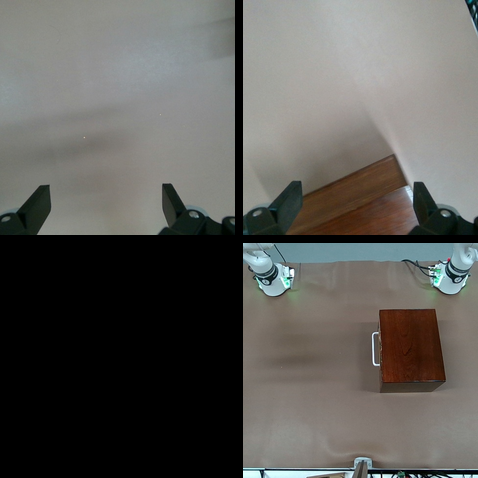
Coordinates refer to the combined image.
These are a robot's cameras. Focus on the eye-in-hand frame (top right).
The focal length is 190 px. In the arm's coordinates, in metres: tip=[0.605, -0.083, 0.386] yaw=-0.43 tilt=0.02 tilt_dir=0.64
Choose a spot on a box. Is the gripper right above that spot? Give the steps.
Box: pixel (358, 195)
Going straight down, the gripper lands at: (364, 131)
Offset right in the picture ≈ -0.014 m
Offset up in the picture ≈ -0.116 m
Picture right, in the arm's axes = (cos(yaw), sin(yaw)) = (cos(-0.43), sin(-0.43)) = (0.909, -0.417)
Picture up, in the arm's axes = (-sin(yaw), cos(yaw)) = (0.417, 0.909)
Move = offset right * picture right + offset up * picture up = -0.014 * (0.909, -0.417) + (-0.116) * (0.417, 0.909) = (-0.061, -0.100) m
New position = tip + move = (0.605, -0.083) + (-0.061, -0.100) = (0.544, -0.183) m
Length of the move = sqrt((-0.061)^2 + (-0.100)^2) = 0.117 m
Lined up (within 0.02 m)? 0.117 >= 0.02, so no
